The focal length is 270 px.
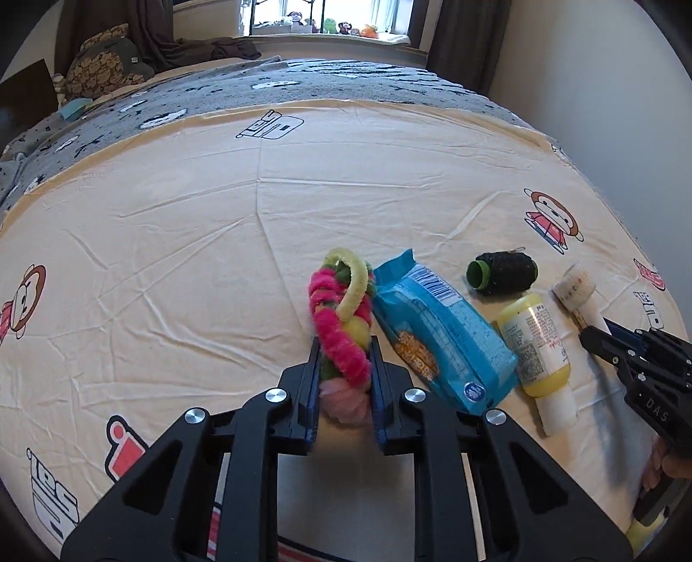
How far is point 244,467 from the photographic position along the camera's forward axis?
0.05 metres

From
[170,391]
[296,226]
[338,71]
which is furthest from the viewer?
[338,71]

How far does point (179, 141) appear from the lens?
0.25 meters

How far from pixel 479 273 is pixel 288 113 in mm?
308

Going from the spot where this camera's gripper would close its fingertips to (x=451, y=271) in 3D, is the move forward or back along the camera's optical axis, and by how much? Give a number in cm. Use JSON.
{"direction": "forward", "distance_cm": 3.3}

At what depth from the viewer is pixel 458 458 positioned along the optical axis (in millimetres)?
49

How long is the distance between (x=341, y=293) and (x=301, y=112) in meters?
0.31

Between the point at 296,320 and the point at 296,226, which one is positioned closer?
the point at 296,320

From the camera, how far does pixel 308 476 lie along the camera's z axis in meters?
0.09

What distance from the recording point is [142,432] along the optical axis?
0.08 metres

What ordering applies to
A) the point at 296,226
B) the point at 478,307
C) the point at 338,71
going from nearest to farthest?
1. the point at 478,307
2. the point at 296,226
3. the point at 338,71

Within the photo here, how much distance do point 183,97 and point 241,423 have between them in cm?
62.2

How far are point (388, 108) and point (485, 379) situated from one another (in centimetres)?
40.0

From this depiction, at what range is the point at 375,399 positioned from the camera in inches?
3.02

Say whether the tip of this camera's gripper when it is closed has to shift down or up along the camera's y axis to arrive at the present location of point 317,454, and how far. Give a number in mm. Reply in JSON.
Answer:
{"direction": "down", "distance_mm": 40}

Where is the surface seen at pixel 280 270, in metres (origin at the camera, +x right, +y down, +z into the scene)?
(-0.037, -0.005, 0.151)

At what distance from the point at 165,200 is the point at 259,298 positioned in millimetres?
140

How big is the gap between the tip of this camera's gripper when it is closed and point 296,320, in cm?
2.9

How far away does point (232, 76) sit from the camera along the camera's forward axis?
489 millimetres

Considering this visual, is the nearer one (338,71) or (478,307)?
(478,307)

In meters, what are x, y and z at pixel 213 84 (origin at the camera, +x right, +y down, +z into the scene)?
(-0.306, -0.448, 0.438)

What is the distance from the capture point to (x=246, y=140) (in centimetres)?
24.9

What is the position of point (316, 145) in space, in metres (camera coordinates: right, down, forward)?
(-0.030, -0.135, 0.247)

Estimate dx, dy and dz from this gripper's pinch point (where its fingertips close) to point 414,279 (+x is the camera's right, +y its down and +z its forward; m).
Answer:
(0.035, -0.035, 0.004)

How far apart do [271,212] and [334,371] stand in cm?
12.6

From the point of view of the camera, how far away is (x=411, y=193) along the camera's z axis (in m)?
0.21

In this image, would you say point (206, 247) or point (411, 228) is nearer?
point (206, 247)
